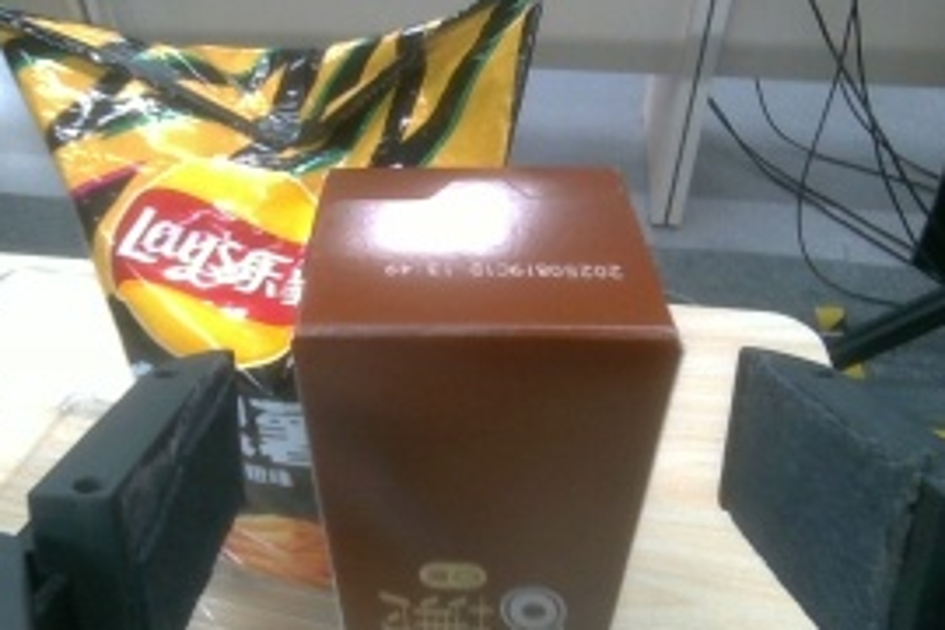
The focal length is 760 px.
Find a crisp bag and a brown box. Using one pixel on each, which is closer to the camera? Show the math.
Crisp bag: at (197, 134), depth ≈ 20.2 cm
Brown box: at (484, 344), depth ≈ 10.1 cm
Depths: 10.1 < 20.2
Closer to the camera: brown box
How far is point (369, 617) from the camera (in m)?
0.146
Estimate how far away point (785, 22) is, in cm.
127.8
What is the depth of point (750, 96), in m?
1.945
